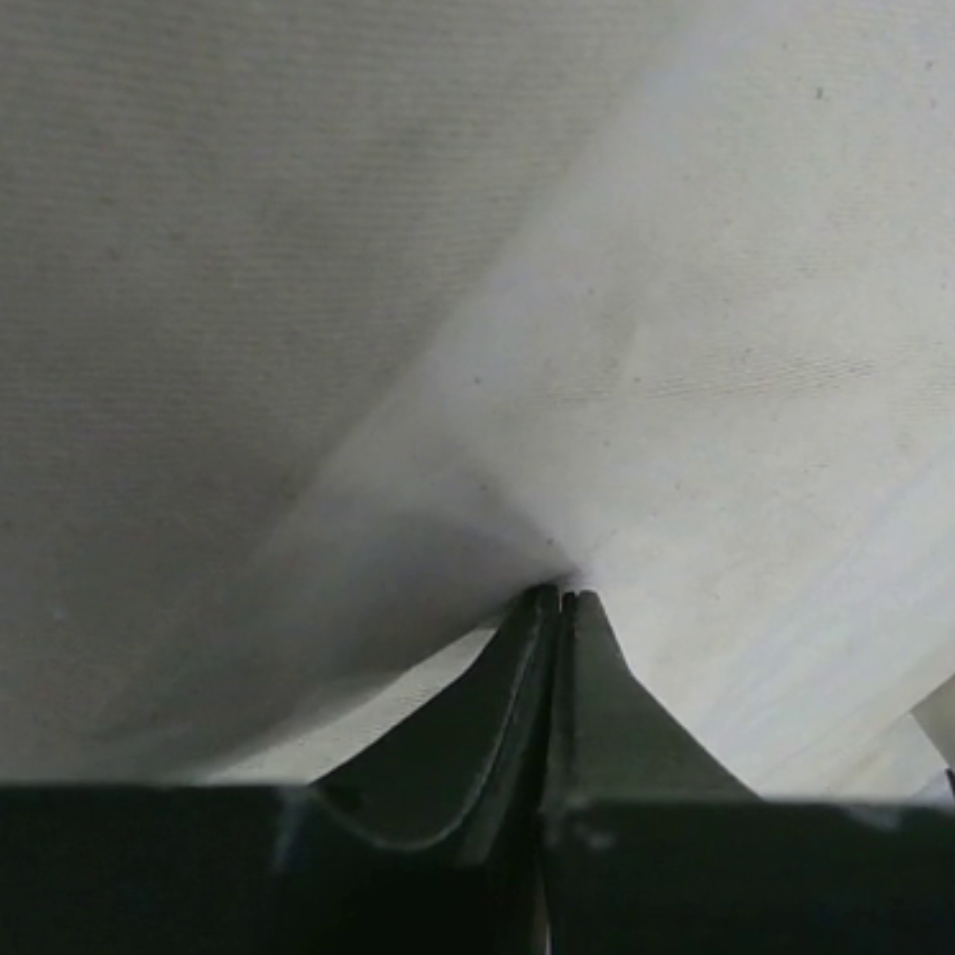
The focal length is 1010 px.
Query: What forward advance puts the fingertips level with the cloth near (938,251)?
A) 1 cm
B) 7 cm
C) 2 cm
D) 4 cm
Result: C
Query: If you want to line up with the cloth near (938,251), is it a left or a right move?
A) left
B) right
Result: B
